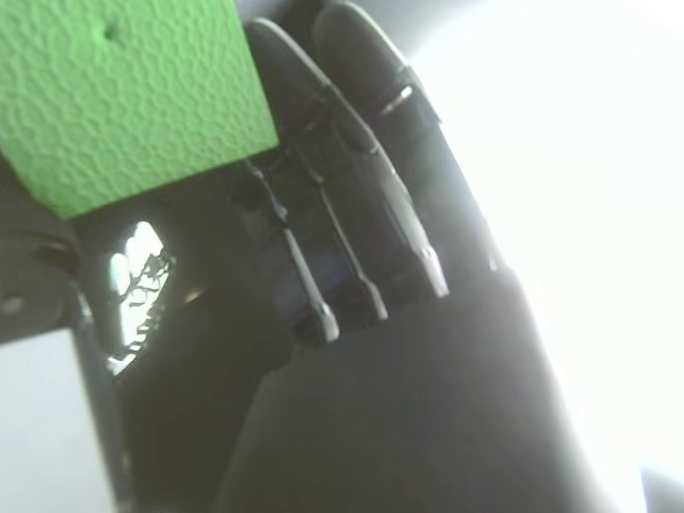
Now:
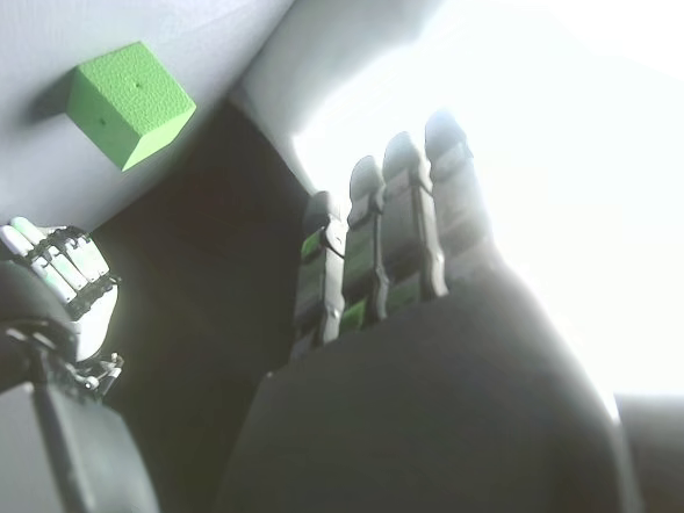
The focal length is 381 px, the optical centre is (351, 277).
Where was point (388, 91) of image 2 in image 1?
[604, 12]
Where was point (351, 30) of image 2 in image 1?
out of view
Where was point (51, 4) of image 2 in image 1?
out of view
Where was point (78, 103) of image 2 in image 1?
out of view
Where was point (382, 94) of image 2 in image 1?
[589, 16]
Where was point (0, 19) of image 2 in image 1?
out of view
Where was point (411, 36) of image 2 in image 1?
out of view
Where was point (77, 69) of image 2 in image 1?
out of view
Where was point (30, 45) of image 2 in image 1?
out of view
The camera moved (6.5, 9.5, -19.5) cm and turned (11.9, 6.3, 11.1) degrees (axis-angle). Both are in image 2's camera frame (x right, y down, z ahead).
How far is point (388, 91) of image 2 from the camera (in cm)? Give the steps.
In image 1: (604, 12)
Lens distortion: small
With the camera's turn undone = (604, 12) rotated by (-11.9, -6.3, -11.1) degrees = (485, 94)
Disparity in x = 485 - 388 = 97 px
Pixels from centre = 485 - 351 = 134 px
Depth = (focal length * move right - pixels from centre * move ahead) / disparity = (381 * 6.5 - 134 * (-19.5)) / 97 = (2476.5 - (-2613)) / 97 = 5089.5 / 97 = 52.5 cm
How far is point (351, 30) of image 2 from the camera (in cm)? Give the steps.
In image 1: out of view, so can't triangulate
Estimated depth ~ 48.4 cm
